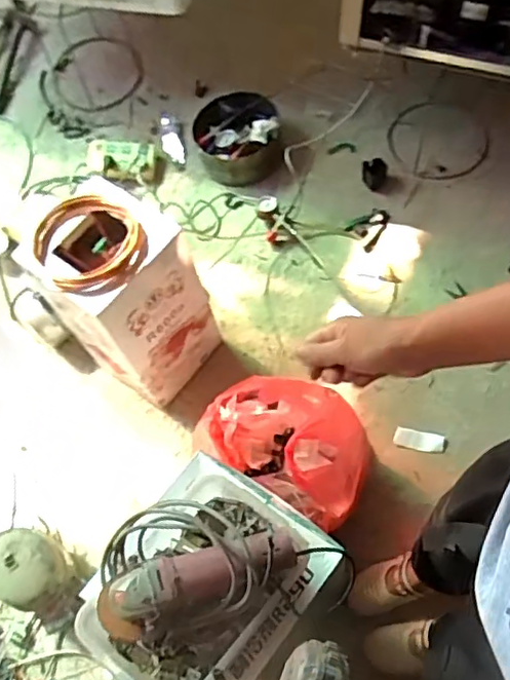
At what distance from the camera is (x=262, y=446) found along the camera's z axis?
127.0 centimetres

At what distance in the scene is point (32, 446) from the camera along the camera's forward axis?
1551 mm

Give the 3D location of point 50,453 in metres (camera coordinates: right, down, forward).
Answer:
(-0.515, 0.300, 1.560)

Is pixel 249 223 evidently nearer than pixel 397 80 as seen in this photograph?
No

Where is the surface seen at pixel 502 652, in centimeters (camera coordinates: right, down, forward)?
(16.7, 21.0, 37.0)

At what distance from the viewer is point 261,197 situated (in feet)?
5.750

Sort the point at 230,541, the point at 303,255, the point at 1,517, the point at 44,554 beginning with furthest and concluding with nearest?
the point at 303,255 > the point at 1,517 > the point at 44,554 > the point at 230,541

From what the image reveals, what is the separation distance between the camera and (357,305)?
1661 millimetres

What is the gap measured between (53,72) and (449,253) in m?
1.297

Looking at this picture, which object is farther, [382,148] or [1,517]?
[382,148]

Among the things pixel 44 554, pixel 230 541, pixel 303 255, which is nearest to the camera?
pixel 230 541

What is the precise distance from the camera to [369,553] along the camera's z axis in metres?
1.304

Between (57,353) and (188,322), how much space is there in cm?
39.0

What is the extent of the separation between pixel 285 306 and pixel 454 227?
0.528 metres

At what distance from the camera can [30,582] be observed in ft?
3.983

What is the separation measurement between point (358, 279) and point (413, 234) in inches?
8.14

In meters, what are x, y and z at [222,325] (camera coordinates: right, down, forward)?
(-0.082, -0.022, 1.645)

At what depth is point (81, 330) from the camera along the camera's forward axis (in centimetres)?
144.9

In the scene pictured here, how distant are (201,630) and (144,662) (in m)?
0.101

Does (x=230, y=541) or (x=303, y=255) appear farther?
(x=303, y=255)

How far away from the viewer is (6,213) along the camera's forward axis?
1803 mm

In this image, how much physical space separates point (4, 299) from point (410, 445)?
3.742 feet

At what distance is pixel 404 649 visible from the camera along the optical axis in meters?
1.184
